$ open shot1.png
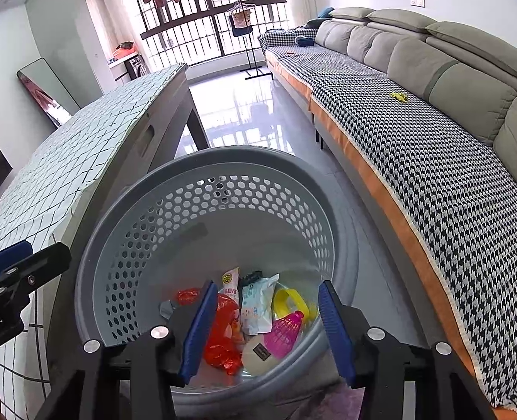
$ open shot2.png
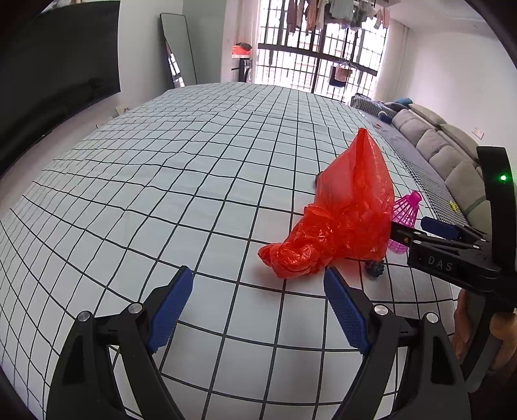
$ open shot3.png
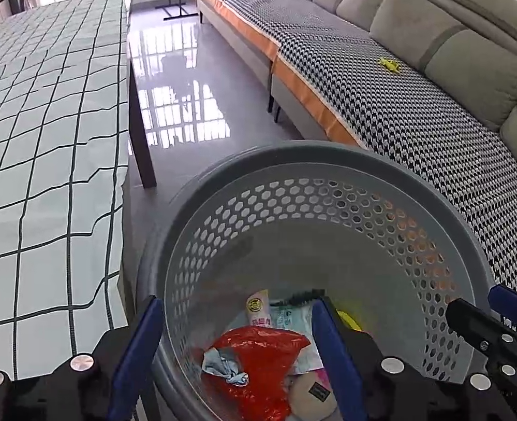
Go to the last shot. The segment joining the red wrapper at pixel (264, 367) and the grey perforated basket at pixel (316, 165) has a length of 20.6 cm.
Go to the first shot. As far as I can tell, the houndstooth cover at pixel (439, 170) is 53.4 cm from the camera.
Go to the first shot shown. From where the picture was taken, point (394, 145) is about 62.8 cm away.
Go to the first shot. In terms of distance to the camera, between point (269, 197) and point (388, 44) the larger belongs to point (388, 44).
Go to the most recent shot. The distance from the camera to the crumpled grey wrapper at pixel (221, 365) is 28.3 cm.
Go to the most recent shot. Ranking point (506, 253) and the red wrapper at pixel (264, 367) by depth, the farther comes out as point (506, 253).
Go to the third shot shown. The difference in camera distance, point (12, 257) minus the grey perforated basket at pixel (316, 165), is -13.0 cm.
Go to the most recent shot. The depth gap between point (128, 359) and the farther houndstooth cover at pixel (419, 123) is 72.8 cm.
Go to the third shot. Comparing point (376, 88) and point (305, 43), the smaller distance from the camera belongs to point (376, 88).
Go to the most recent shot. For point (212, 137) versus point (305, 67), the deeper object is point (212, 137).
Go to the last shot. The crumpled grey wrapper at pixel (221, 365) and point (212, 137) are 126.4 cm apart.
